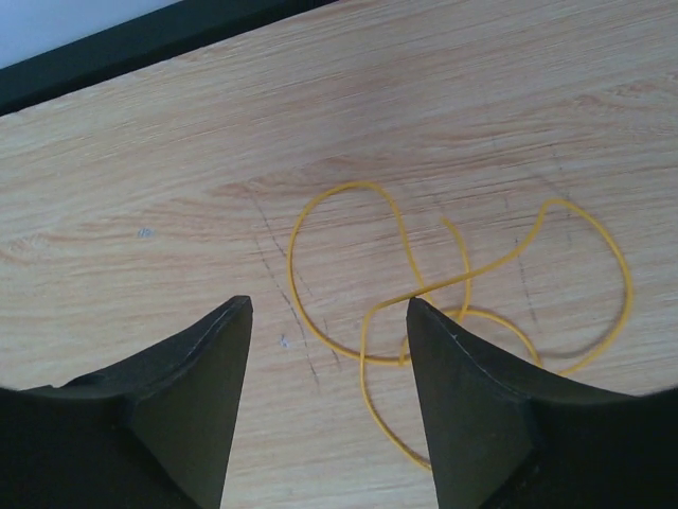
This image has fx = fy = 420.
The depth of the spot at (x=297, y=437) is 199 millimetres.
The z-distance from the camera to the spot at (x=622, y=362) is 170 millimetres.
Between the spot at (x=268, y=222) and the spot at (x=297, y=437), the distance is 104 millimetres.
